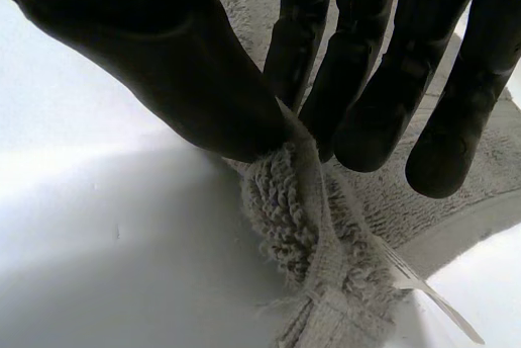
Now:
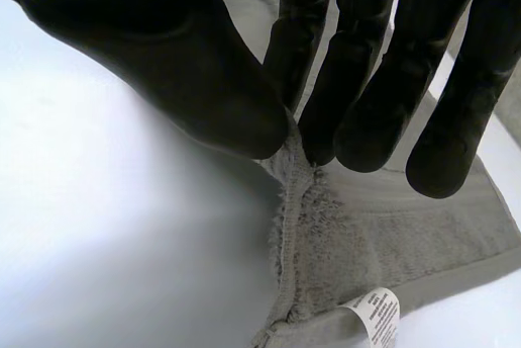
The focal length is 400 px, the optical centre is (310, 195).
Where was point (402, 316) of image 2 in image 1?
out of view
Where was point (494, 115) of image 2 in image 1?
out of view
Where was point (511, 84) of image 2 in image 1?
out of view
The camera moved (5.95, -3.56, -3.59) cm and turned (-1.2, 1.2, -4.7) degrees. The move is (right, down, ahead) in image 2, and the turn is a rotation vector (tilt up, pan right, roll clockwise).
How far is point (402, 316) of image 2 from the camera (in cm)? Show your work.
Match in image 1: out of view, so can't triangulate
Depth ≈ 26.5 cm
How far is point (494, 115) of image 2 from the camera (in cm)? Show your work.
Match in image 1: out of view, so can't triangulate
Depth ≈ 62.8 cm
